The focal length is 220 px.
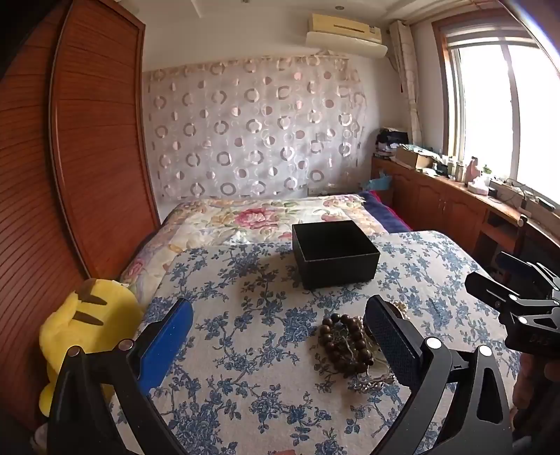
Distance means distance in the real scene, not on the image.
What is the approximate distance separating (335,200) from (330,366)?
1383mm

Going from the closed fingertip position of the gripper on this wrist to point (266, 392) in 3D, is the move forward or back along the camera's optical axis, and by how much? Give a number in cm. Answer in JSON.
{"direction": "forward", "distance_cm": 6.2}

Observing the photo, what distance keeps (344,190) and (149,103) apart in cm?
232.7

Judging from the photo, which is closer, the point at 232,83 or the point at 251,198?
the point at 232,83

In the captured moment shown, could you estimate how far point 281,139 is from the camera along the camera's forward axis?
1997 millimetres

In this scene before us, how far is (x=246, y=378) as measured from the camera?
20.8 centimetres

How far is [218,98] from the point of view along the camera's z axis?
1715 millimetres

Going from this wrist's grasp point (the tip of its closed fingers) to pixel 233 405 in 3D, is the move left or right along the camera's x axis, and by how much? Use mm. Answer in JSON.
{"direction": "left", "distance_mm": 50}

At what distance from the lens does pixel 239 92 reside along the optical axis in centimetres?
171.9

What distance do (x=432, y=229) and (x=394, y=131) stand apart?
1.134 m

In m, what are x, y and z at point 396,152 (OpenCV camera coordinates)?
(1.138, -0.844, 1.769)

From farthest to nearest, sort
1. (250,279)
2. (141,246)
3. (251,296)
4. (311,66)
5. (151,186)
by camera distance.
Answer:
(311,66) > (151,186) > (141,246) > (250,279) > (251,296)

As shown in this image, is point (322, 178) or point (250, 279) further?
point (322, 178)

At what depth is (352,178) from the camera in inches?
87.66

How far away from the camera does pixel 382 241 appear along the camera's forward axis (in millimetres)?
453

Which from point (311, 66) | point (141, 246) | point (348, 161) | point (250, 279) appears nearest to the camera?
point (250, 279)

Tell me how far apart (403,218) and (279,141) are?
1.424 m

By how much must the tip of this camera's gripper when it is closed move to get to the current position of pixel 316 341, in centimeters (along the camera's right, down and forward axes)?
(4.7, 9.7, 12.2)

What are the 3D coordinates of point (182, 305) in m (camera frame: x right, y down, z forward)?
(-0.048, 0.033, 0.095)

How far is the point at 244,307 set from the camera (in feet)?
1.021

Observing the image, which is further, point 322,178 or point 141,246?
point 322,178

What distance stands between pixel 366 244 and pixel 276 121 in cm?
193.5

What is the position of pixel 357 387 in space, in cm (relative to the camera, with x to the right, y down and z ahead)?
(8.7, 16.7, 18.8)

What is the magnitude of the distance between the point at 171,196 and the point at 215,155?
2.177 feet

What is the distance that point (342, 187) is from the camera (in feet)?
7.396

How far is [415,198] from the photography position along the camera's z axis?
1.574m

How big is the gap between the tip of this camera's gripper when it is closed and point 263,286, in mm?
227
